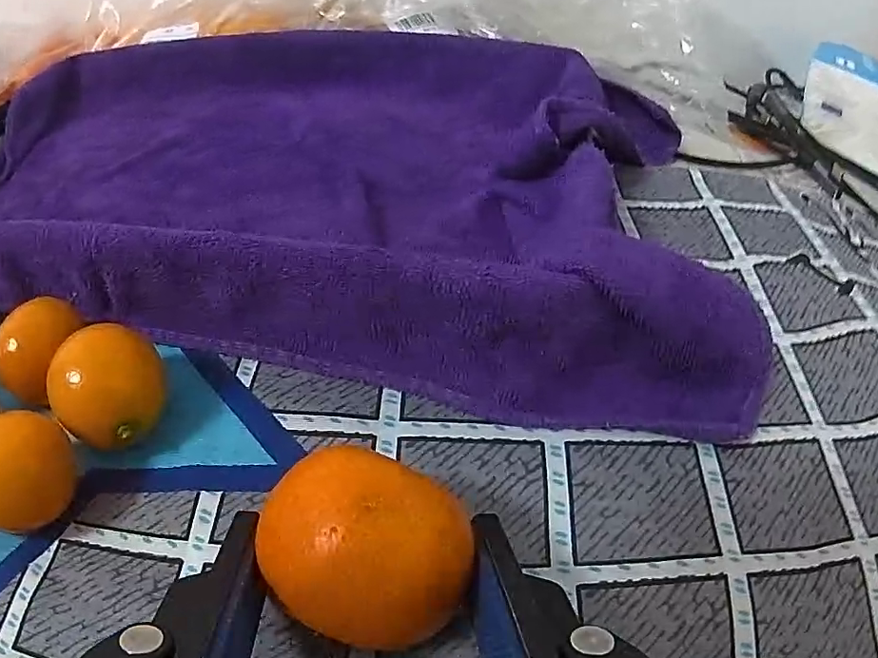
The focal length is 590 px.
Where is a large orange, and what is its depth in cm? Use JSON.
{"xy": [362, 546], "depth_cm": 9.5}
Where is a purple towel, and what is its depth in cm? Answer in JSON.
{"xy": [373, 206], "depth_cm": 20.8}
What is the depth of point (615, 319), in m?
0.13
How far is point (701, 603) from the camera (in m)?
0.11
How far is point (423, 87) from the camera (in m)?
0.27
